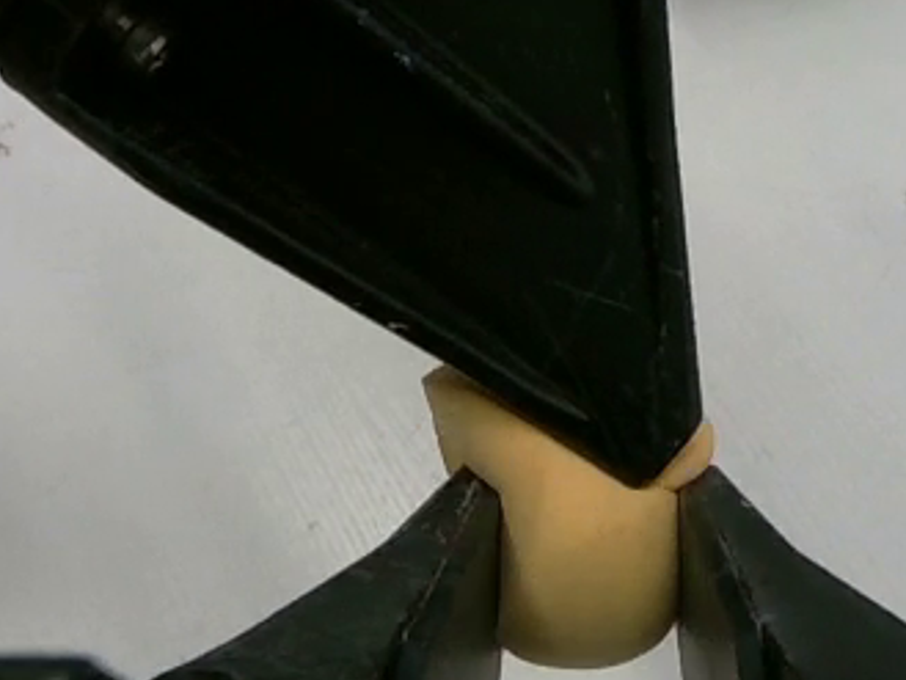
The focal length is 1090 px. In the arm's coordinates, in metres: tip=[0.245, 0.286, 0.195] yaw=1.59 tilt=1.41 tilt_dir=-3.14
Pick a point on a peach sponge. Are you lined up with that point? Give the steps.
Peach sponge: at (585, 571)
Spot straight below the gripper: (588, 483)
Gap right in the picture ≈ -0.001 m
Gap up in the picture ≈ -0.017 m
Picture right, in the arm's axes = (cos(yaw), sin(yaw)) = (cos(1.59), sin(1.59)) = (-0.019, 1.000)
Picture up, in the arm's axes = (-sin(yaw), cos(yaw)) = (-1.000, -0.019)
Move = gap right · picture right + gap up · picture up = -0.001 · (-0.019, 1.000) + (-0.017) · (-1.000, -0.019) = (0.017, -0.001) m
Target = tip + move = (0.245, 0.286) + (0.017, -0.001) = (0.262, 0.285) m
Distance to move = √(0.017² + (-0.001)²) = 0.017 m
Lined up (within 0.02 m)? 0.017 < 0.02, so yes
